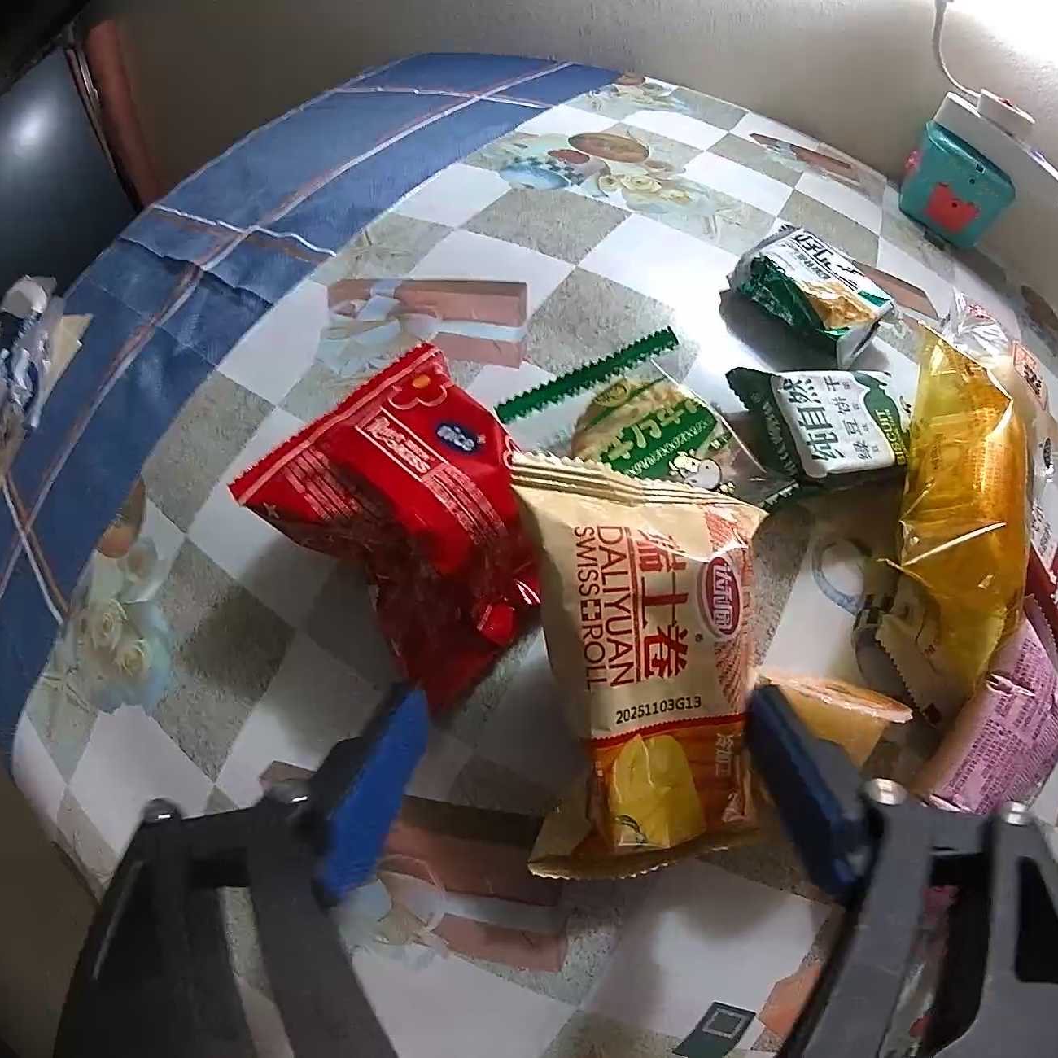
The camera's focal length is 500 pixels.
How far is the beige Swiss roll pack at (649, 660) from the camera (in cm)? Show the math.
Actual size ≈ 4.7 cm
Opposite edges: (550, 665), (754, 655)
Size in the image = √((754 - 550)² + (665 - 655)²) = 204 px
Depth = focal length × actual size / size in the image = 500 × 4.7 / 204 = 11.5 cm
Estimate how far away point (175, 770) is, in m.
0.119
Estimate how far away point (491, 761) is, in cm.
13.5
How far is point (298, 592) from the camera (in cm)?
14.4
